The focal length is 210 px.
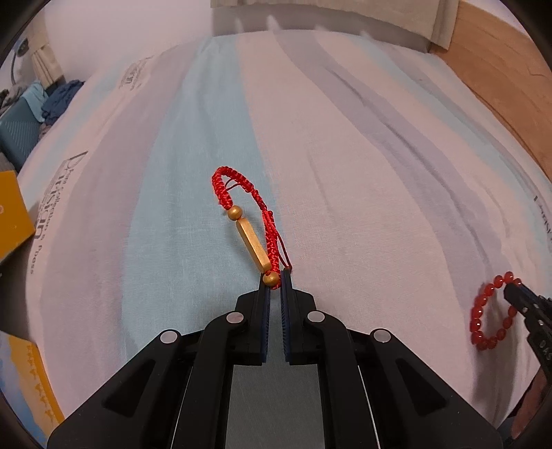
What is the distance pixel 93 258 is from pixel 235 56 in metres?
0.621

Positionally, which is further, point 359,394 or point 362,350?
point 362,350

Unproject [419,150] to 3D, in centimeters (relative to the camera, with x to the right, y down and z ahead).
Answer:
(21.5, -11.4, 24.8)

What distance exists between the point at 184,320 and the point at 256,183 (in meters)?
0.140

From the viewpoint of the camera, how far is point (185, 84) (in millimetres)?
379

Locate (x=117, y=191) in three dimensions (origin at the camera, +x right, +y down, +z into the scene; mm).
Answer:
(-192, -43, 205)

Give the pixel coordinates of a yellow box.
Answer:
(10,214)

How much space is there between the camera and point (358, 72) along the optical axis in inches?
16.91

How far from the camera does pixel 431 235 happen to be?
17.0 centimetres

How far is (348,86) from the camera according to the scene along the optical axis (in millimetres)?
364

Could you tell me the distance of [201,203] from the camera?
19.2 centimetres

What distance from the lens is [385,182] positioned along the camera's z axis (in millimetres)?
208

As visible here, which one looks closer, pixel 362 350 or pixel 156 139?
pixel 362 350

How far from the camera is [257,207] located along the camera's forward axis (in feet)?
0.610

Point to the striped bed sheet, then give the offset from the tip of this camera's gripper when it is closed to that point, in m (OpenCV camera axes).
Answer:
[345,155], offset (0.084, -0.119, 0.100)

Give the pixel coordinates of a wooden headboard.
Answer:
(500,76)

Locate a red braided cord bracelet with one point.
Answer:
[247,221]

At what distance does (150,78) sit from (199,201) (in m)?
0.584

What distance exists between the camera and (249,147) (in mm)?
239

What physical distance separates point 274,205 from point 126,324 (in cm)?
16.8

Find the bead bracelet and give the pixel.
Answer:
[483,311]

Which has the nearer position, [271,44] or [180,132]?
[180,132]
